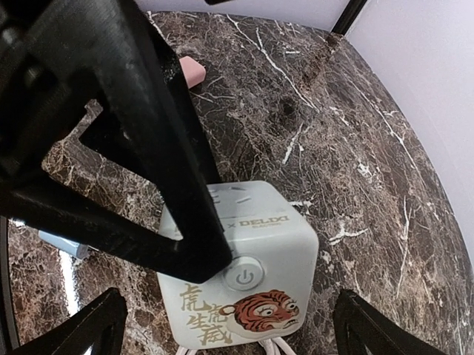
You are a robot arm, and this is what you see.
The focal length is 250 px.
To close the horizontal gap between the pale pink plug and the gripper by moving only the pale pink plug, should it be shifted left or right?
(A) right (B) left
(A)
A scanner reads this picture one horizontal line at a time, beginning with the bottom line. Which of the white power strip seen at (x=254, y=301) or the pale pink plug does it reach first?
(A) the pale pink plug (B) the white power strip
(B)
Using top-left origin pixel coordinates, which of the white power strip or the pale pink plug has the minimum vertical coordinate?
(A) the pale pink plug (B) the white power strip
(A)
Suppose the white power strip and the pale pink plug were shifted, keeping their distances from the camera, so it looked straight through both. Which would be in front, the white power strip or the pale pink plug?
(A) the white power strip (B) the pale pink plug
(A)
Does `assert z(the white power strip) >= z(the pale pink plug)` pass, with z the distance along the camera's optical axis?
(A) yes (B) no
(B)
